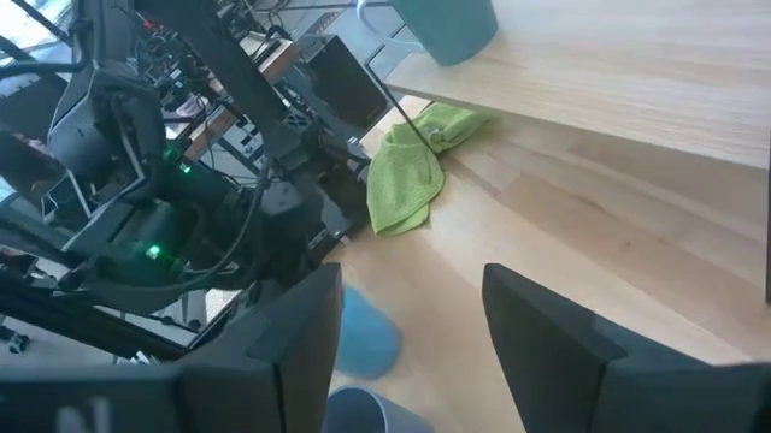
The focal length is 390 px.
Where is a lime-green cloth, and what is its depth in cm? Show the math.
Pixel: (405, 182)
Endpoints: (383, 145), (443, 182)
Span in the image = sqrt((443 - 383)^2 + (182 - 145)^2) = 70 px
Real span ≈ 9.7 cm
Depth = focal length * real span / span in the image = 390 * 9.7 / 70 = 54.0 cm
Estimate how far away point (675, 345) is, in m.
0.284
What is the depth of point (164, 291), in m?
0.294
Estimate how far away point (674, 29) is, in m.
0.269
